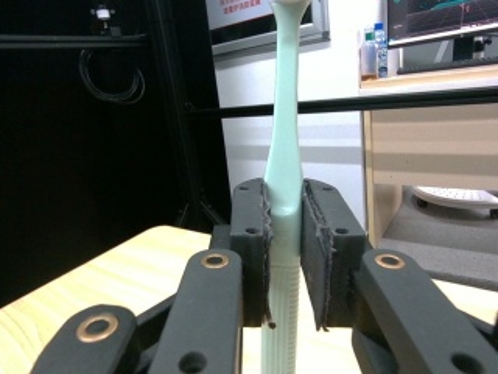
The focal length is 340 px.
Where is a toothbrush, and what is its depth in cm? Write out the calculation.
Pixel: (284, 178)
Edges: (266, 186), (300, 187)
Size in pixels = √((300 - 266)² + (187 - 186)²) = 34 px
Physical size ≈ 1.0 cm
Distance = focal length · physical size / size in pixels = 340 · 1.0 / 34 = 10.0 cm
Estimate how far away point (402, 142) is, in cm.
127.4
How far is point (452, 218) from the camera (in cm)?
164.8
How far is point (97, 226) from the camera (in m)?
1.32
